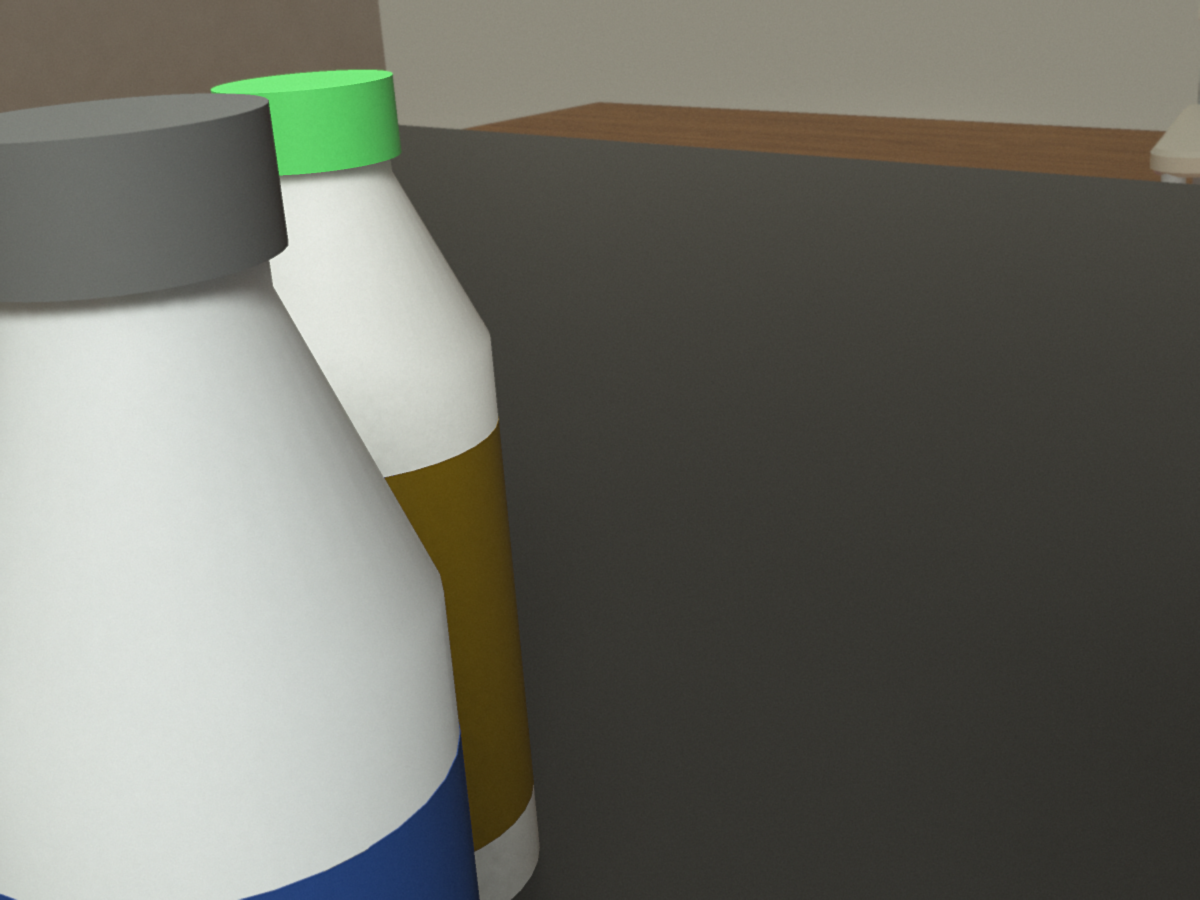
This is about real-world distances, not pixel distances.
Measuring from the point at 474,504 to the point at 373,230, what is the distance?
1.97 inches

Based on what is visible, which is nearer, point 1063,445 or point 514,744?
point 514,744

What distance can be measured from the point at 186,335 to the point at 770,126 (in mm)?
5337

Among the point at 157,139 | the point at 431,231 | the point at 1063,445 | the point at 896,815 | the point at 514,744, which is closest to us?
the point at 157,139

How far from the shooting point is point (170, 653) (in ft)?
0.418

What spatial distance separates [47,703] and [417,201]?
897mm

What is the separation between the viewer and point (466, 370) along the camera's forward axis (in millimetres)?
255

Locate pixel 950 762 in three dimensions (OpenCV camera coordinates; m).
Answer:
(0.075, 0.067, 0.323)

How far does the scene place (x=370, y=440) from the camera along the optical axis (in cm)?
24.6

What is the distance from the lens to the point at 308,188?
244mm

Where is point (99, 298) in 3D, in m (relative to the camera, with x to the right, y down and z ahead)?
(-0.042, -0.013, 0.126)

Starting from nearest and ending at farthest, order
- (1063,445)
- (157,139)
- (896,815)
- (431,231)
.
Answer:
(157,139), (896,815), (1063,445), (431,231)

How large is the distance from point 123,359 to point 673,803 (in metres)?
0.212

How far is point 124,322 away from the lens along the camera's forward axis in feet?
0.418

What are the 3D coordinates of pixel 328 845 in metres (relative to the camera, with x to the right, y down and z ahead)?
(-0.025, 0.036, 0.136)

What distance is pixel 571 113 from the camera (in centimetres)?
600.9

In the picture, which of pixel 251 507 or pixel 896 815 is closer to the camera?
pixel 251 507

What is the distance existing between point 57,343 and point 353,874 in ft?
0.179

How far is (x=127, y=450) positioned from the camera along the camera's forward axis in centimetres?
12.7

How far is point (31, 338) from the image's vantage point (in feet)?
0.421

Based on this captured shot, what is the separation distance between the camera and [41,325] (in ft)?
0.418

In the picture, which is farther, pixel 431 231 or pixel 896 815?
pixel 431 231

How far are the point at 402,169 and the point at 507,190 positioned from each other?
14.9 cm
